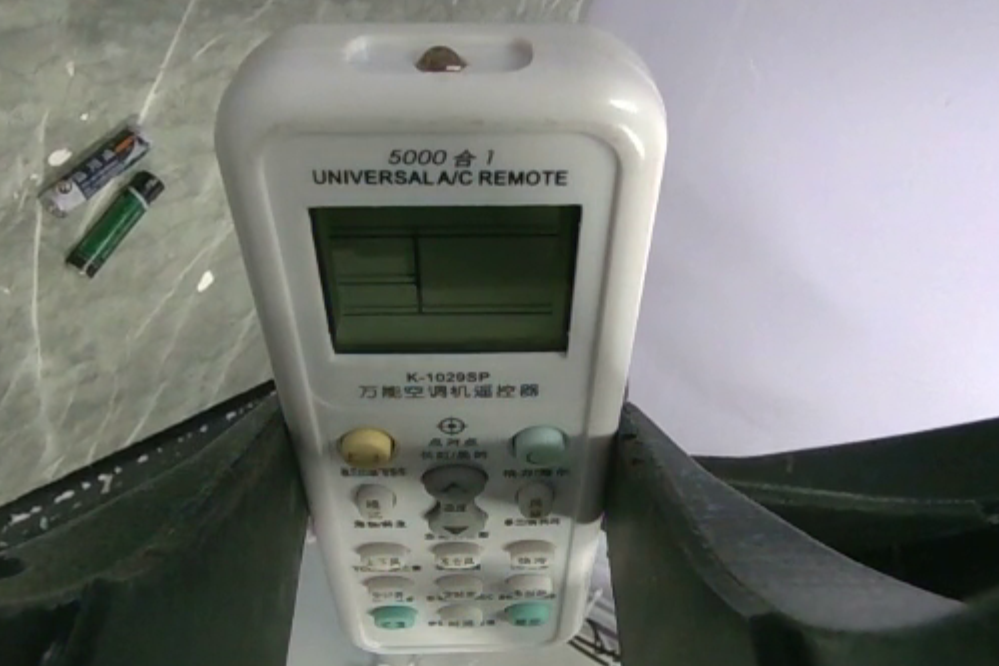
Q: If the white remote control is the reference, is the dark blackish-green cylindrical battery closer to the camera or farther away?
A: farther
Q: Quick one: in the image, is the white remote control right of the dark blackish-green cylindrical battery or left of it?
A: right
Q: With the gripper camera view in mind, would the white remote control be narrower than 0.06 metres?
A: Yes
